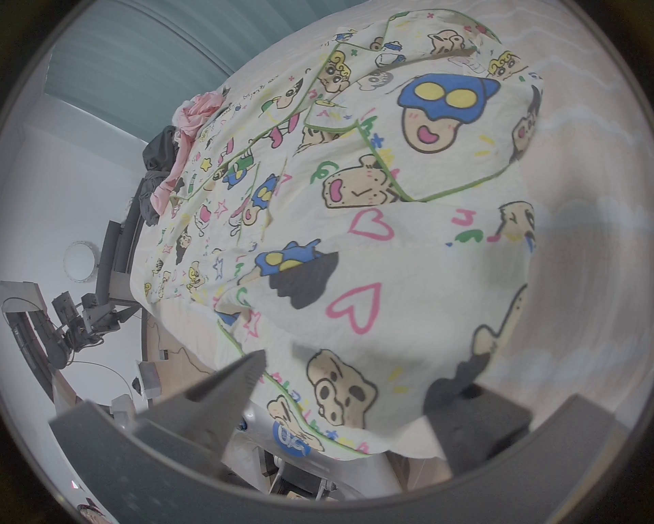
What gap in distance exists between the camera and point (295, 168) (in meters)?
0.125

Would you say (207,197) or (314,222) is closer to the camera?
(314,222)

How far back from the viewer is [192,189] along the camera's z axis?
25.6 cm

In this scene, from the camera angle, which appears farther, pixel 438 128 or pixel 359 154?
pixel 359 154

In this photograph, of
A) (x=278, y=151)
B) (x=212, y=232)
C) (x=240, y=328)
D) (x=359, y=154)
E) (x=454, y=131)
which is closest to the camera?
(x=454, y=131)

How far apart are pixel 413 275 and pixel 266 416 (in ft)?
0.511

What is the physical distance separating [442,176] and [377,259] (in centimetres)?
5.6

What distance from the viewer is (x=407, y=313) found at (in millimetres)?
73

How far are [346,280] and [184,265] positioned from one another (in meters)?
0.246

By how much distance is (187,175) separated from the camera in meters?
0.277

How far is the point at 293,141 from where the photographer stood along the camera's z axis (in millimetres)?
145

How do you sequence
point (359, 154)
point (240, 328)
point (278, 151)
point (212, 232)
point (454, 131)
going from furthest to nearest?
point (212, 232) > point (278, 151) > point (240, 328) > point (359, 154) > point (454, 131)

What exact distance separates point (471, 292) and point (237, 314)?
149 millimetres

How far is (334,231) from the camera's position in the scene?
0.092m

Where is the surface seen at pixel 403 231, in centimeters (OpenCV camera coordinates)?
(3.6, -1.5, 7.8)

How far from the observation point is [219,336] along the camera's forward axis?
0.475 ft

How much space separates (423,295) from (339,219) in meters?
0.056

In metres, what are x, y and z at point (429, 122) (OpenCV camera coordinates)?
(0.054, -0.074, 0.070)

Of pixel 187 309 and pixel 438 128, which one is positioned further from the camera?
pixel 187 309

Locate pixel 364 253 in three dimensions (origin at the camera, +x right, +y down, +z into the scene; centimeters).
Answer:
(1.8, -0.4, 8.1)

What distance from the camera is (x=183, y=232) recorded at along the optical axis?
0.236 meters

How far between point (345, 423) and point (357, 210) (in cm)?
11.8

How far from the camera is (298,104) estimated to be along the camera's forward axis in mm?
151
